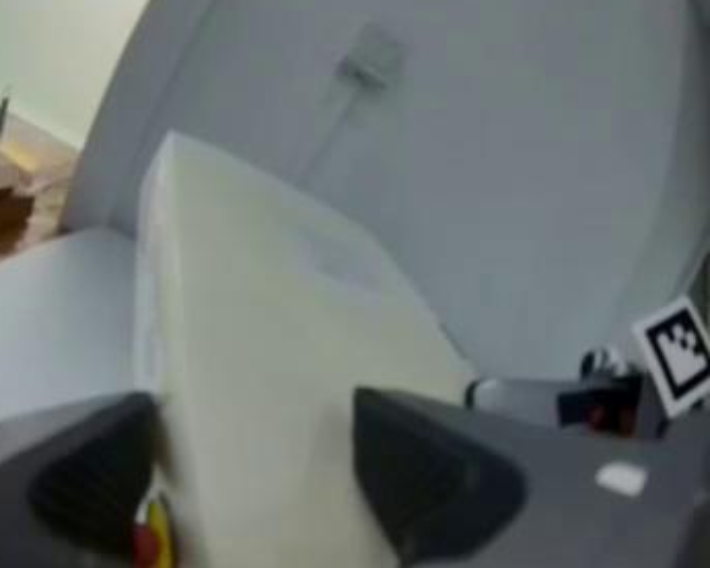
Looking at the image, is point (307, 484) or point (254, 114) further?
point (254, 114)

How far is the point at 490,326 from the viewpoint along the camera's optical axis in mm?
872

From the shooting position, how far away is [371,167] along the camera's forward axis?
567mm

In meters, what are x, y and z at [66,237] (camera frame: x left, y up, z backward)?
(0.439, 0.062, -0.340)

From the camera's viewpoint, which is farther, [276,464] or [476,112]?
[476,112]

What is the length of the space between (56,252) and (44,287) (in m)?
0.085

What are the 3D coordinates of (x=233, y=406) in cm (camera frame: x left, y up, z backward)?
(3.2, -3.6, -8.2)

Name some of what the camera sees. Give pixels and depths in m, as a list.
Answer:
- folder [260,416]: 0.087 m

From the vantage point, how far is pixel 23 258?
0.830ft

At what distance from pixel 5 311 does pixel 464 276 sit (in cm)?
83.3

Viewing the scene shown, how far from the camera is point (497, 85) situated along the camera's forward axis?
567mm

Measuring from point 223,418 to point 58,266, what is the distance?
41.9 cm

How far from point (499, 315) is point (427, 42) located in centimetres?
68.0

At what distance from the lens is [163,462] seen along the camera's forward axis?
0.074 meters

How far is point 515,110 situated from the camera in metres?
0.604

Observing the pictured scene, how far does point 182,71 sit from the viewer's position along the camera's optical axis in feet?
1.233

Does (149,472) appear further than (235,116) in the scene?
No

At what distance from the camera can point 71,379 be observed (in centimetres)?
21.5
